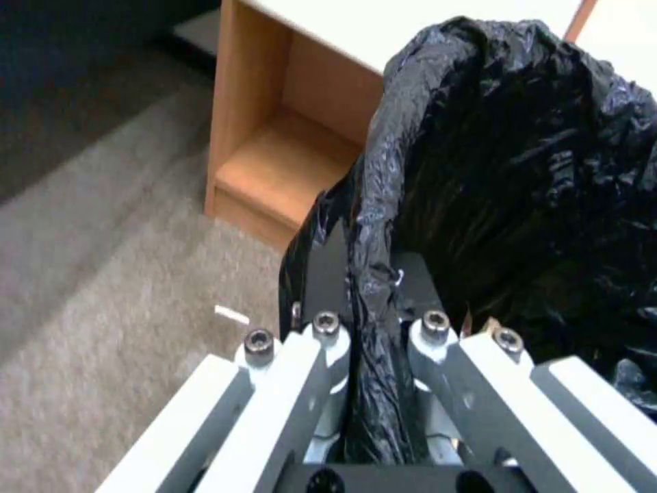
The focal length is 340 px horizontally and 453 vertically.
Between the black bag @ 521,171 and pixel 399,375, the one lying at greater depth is the black bag @ 521,171.
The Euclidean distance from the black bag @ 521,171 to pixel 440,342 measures 5 in.
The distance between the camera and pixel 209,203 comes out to 22 in.
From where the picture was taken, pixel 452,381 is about 3 in away.
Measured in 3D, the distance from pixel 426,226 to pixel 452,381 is 4 in.
